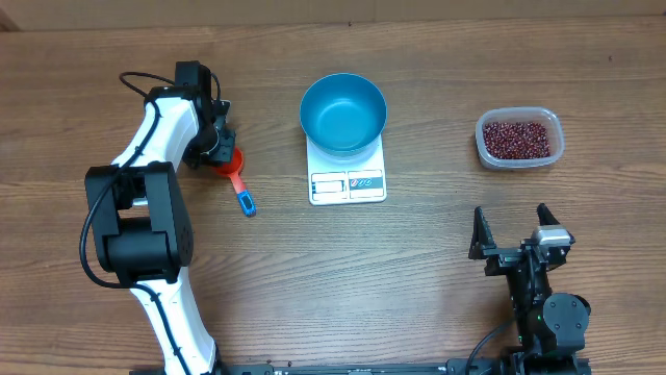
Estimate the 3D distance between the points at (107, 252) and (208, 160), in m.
0.36
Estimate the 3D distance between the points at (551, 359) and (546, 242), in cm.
18.2
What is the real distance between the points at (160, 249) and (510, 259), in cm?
47.4
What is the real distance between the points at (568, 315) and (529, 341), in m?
0.09
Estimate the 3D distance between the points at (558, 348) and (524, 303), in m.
0.10
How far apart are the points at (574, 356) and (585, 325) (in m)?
0.09
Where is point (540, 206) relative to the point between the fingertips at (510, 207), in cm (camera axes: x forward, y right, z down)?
-0.2, 4.7, -0.2
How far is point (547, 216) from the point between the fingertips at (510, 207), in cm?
5.5
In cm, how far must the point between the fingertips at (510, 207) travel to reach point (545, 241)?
7.5
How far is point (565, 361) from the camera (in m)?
0.64
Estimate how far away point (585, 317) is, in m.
0.59
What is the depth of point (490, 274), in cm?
73.1
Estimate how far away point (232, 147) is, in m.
0.87
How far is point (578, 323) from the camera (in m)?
0.58
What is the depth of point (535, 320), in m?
0.61
